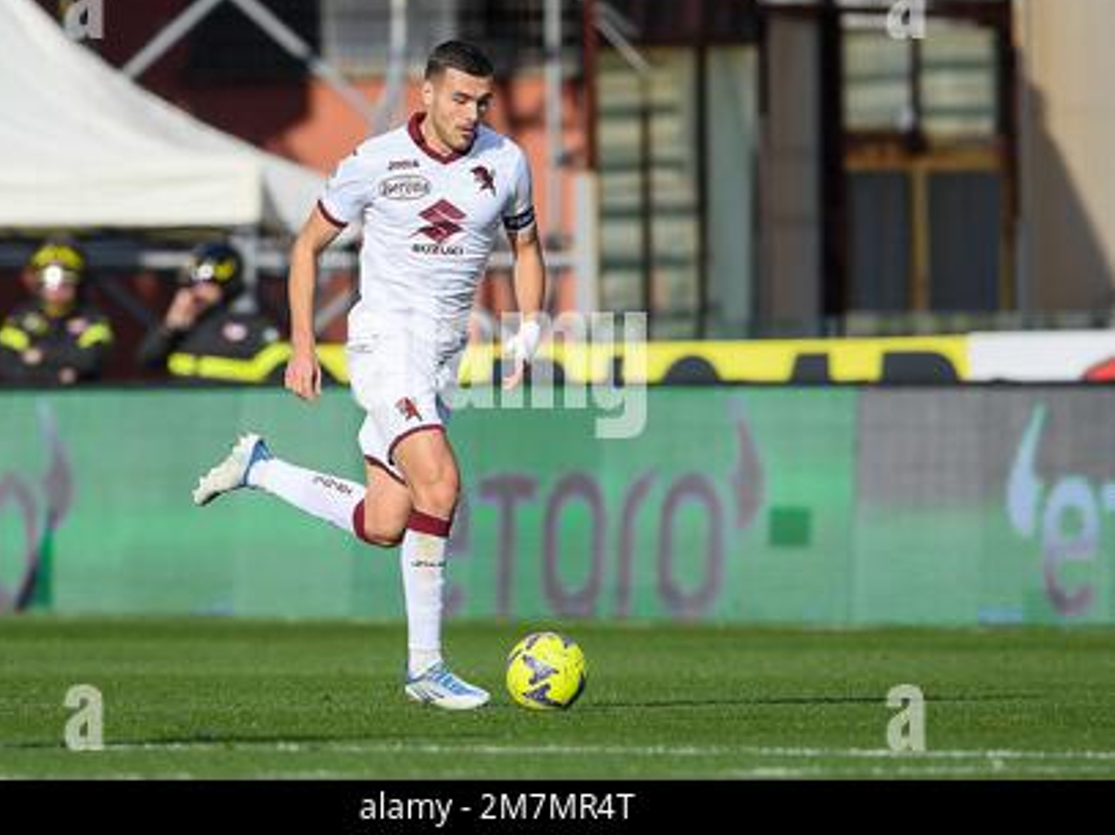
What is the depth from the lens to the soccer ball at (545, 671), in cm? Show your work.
Edges: (504, 671), (587, 671)
Physical span across the line of sight ≈ 30.1 cm
Span in pixels = 587 − 504 = 83 px
Focal length ≈ 3720 px
Distance = focal length × physical span ÷ span in pixels = 3720 × 30.1 ÷ 83 = 1349.1 cm
